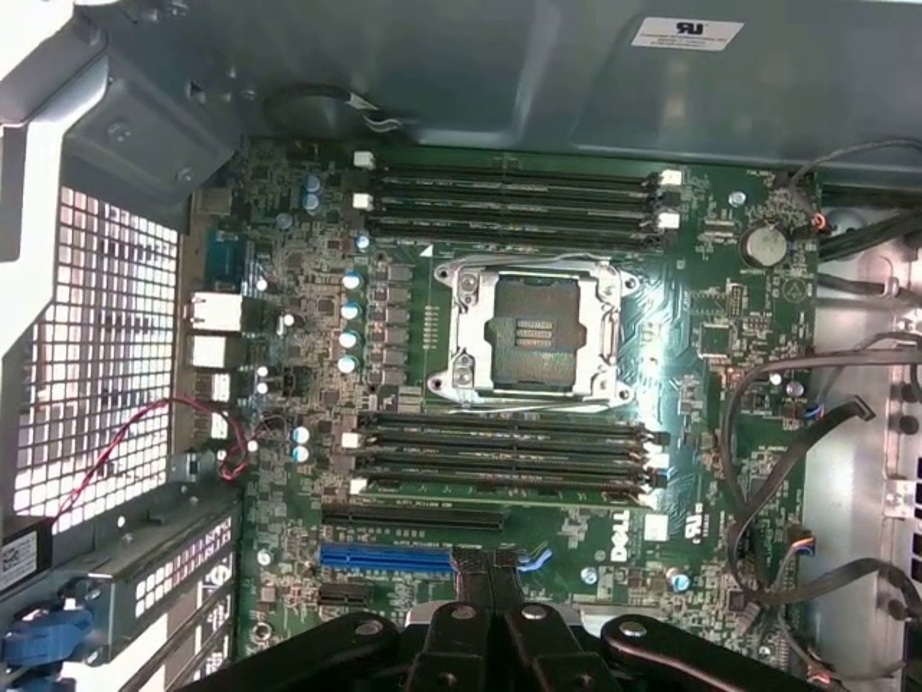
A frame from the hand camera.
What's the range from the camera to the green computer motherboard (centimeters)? It's 28.5 cm away.
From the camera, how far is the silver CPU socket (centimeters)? Estimated at 28.5 cm.
